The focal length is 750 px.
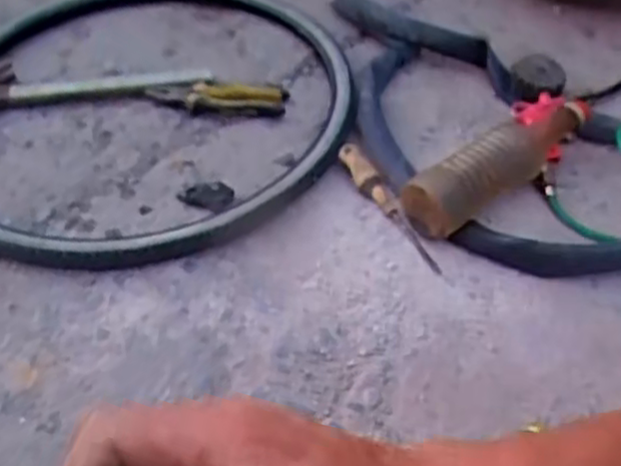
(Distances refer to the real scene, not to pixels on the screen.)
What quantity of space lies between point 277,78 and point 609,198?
0.519 meters

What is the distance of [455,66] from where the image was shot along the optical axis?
43.40 inches

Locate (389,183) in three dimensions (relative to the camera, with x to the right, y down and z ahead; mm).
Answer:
(100, -62, 952)

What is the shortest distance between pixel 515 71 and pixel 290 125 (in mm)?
337

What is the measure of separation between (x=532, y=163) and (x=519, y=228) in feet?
0.417

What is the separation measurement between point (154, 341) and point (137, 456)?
0.581 meters

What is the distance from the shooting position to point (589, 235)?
2.840 ft

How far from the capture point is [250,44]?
119.0 cm

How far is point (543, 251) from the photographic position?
0.826m

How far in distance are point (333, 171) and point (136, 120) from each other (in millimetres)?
299

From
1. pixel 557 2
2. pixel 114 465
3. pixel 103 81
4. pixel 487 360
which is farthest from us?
pixel 557 2

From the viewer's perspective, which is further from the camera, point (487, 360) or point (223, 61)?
point (223, 61)

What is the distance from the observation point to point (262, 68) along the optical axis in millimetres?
1162

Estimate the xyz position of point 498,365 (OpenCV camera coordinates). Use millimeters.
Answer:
(192, 135, 759)

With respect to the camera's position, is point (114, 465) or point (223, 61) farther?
point (223, 61)

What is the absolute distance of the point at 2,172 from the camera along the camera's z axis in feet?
3.289

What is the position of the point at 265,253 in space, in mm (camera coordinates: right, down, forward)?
(-52, 23, 881)

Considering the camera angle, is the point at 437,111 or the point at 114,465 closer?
the point at 114,465

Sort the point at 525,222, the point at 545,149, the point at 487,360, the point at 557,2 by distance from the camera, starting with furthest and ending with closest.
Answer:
1. the point at 557,2
2. the point at 545,149
3. the point at 525,222
4. the point at 487,360

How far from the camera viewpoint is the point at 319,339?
31.39 inches

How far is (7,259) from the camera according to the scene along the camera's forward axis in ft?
2.926

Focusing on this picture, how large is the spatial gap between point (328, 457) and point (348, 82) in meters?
0.884

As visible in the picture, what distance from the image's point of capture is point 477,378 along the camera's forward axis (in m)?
0.753
